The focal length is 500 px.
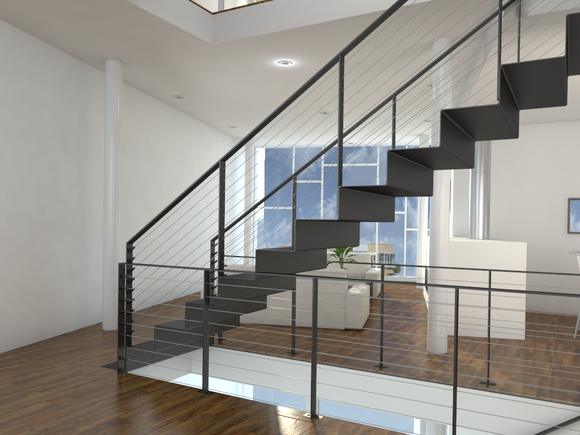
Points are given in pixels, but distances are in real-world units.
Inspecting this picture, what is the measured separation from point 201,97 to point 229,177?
2630mm

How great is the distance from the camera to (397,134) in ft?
25.7

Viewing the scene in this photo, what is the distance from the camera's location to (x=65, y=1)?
3289 mm

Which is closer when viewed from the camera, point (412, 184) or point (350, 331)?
point (412, 184)

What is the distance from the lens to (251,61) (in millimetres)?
4434

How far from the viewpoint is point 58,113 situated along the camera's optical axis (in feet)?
13.8

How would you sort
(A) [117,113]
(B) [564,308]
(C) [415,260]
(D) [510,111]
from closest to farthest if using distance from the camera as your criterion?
(D) [510,111] → (A) [117,113] → (B) [564,308] → (C) [415,260]

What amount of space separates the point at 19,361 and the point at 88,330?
3.31ft

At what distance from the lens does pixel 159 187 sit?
19.5 ft

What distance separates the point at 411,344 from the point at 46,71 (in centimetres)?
371

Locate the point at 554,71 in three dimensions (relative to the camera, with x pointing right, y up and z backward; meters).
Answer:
(1.16, 0.70, -2.21)

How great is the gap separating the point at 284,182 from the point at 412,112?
3.32 meters

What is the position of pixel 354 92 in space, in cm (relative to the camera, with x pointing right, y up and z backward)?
(70, 149, -542)

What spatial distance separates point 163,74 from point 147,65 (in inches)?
10.6

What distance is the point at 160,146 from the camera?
595 cm

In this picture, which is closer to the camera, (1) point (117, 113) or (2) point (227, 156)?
(2) point (227, 156)

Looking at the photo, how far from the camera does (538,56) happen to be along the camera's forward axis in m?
3.59

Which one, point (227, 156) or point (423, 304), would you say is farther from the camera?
point (423, 304)

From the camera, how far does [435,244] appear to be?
12.6ft

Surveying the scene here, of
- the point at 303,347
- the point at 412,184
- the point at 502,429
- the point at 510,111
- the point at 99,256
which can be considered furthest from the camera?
the point at 99,256

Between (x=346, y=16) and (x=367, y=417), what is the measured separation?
321 cm

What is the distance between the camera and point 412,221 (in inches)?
350

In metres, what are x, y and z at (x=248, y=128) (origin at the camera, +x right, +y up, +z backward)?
(-0.61, 1.53, -7.52)
